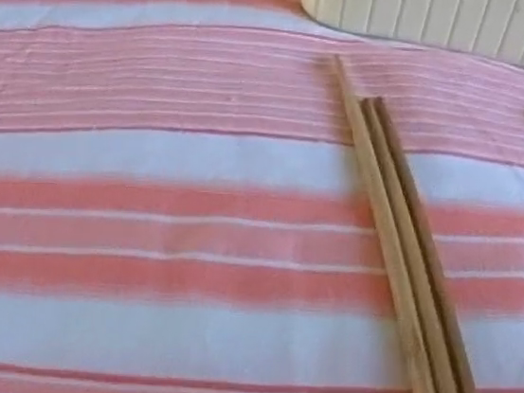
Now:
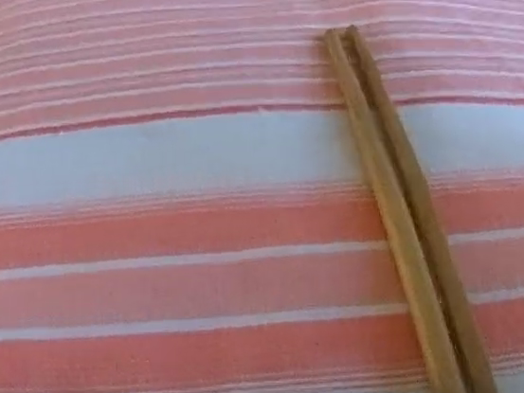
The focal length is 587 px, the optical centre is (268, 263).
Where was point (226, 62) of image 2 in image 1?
[295, 107]
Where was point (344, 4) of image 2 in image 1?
[380, 81]
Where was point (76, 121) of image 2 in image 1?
[185, 127]
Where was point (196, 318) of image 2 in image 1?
[267, 258]
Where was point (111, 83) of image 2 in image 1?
[212, 107]
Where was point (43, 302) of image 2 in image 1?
[157, 235]
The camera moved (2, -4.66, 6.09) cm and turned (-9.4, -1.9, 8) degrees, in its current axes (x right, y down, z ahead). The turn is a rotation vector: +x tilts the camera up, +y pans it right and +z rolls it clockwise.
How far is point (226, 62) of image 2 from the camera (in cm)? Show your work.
Same point in image 1: (295, 107)
Lens distortion: too large to triangulate
Depth by eye: about 17.1 cm
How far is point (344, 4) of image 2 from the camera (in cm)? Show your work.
Same point in image 1: (380, 81)
Lens distortion: too large to triangulate
Depth by eye: about 18.4 cm
